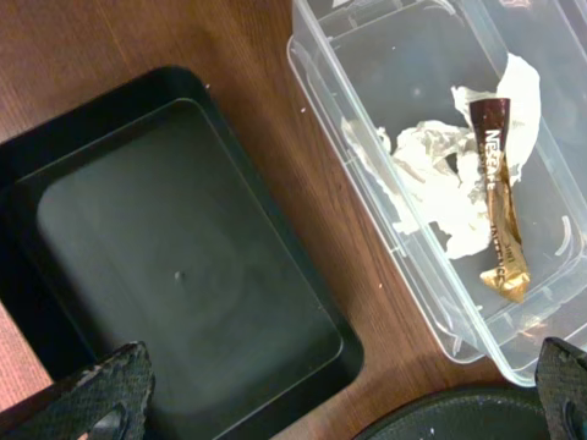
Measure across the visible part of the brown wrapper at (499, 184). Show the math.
Real size ~ 16.8 cm
Opposite edges: (494, 99), (507, 297)
Size in the image = sqrt((507 - 494)**2 + (297 - 99)**2) = 198 px
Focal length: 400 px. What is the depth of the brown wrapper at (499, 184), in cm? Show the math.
Distance from the camera = focal length * real size / size in the image = 400 * 16.8 / 198 = 33.9 cm
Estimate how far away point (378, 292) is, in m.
0.34
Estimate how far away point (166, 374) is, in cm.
30.9
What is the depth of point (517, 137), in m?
0.34
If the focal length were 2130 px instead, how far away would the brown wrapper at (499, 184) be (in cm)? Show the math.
Distance from the camera = focal length * real size / size in the image = 2130 * 16.8 / 198 = 180.7 cm
